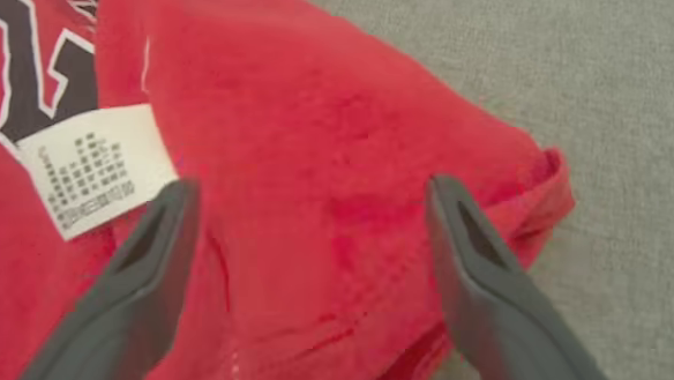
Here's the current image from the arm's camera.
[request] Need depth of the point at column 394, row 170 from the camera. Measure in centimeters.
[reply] 13.8 cm from the camera.
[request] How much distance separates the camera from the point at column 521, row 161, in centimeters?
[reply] That's 14.4 cm.
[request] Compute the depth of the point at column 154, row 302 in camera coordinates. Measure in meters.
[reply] I'd say 0.086 m.
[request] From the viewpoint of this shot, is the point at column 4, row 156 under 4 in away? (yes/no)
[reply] No.
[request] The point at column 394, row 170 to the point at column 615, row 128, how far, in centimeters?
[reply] 8.7 cm or so.
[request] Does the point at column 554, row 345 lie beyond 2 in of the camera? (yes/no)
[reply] Yes.
